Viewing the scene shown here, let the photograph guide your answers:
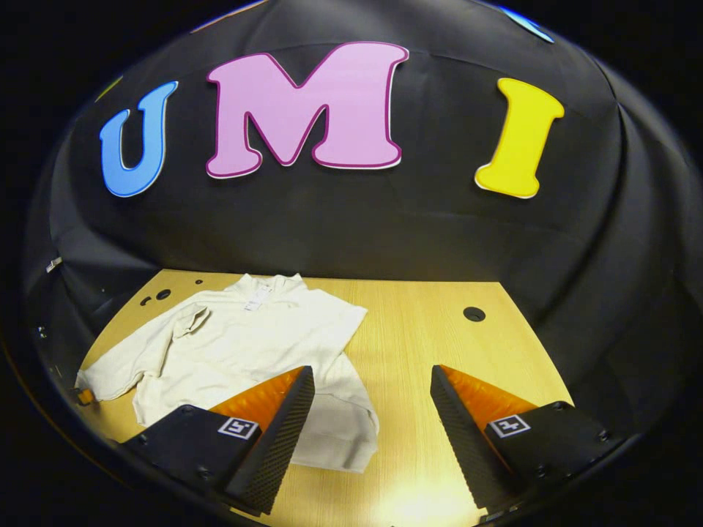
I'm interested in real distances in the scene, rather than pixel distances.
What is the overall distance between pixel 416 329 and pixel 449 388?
37.1 cm

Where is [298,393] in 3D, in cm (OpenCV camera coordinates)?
(-3.0, 7.9, 10.7)

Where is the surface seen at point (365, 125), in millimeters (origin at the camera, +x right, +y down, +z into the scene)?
(19, -267, 336)

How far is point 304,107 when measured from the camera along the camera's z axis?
1.016 ft

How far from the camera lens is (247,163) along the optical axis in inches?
14.76

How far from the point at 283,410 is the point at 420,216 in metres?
0.456

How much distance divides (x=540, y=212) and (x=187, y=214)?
0.853m

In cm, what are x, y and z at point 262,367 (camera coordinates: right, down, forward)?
(-15.9, 20.3, 35.1)

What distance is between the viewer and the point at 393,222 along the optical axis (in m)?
0.479

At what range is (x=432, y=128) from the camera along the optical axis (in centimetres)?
33.6

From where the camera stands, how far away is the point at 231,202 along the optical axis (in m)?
0.444

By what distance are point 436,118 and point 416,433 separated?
58.6 centimetres

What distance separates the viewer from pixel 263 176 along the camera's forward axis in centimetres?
40.5

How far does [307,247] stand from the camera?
53.8cm

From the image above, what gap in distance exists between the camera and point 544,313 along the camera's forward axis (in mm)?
560

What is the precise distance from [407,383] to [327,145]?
48.3cm

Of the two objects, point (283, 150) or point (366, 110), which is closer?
point (366, 110)

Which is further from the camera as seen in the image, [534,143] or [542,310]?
[542,310]

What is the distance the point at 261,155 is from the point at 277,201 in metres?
0.115

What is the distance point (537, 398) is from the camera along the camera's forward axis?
0.254m

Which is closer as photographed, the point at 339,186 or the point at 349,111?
the point at 349,111

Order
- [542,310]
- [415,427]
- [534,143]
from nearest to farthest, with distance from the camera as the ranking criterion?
[415,427], [534,143], [542,310]

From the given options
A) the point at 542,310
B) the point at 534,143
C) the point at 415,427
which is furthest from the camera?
the point at 542,310
